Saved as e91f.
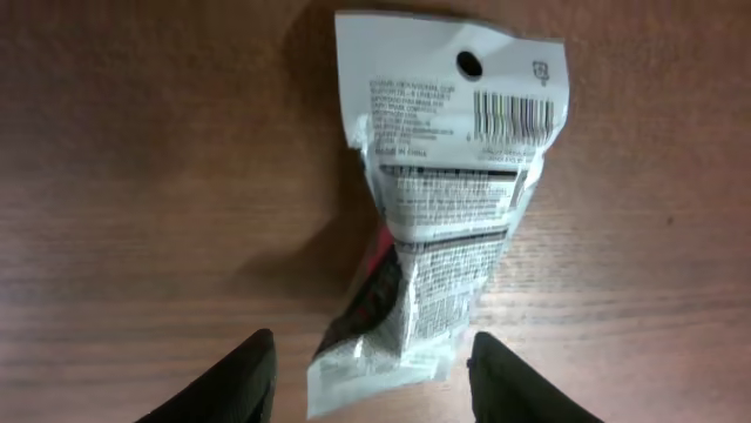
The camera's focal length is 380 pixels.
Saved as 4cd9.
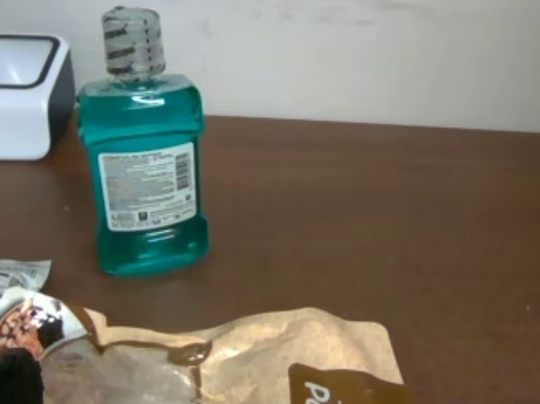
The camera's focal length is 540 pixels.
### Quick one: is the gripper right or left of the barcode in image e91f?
left

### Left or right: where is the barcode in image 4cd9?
left

